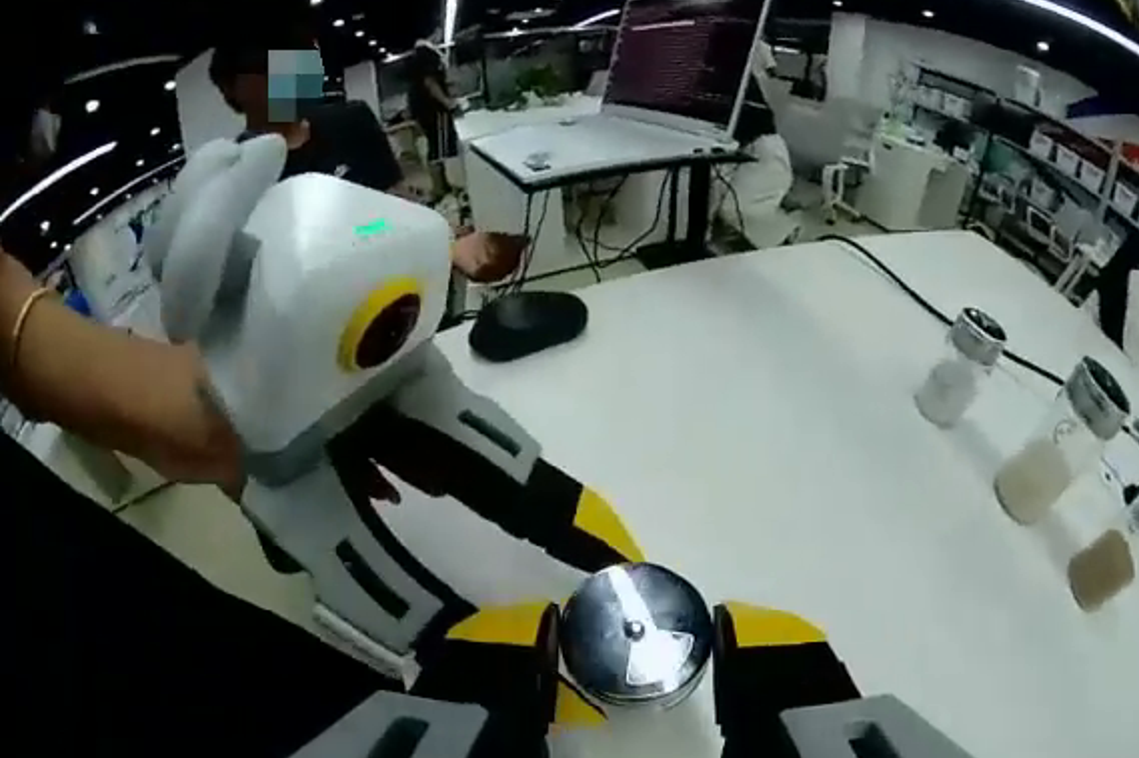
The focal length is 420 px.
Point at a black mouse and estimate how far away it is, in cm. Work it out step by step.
Location: (525, 323)
Edges: (468, 340), (582, 302)
Apparent span = sqrt((582 - 468)^2 + (340 - 302)^2) = 120 px
Actual span ≈ 10.0 cm
Distance from the camera = focal length * actual span / apparent span = 420 * 10.0 / 120 = 35.0 cm
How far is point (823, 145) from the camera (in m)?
1.75
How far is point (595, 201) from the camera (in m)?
2.06
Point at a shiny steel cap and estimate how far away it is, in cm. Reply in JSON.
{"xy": [635, 633], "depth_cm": 10.6}
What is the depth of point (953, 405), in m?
0.26
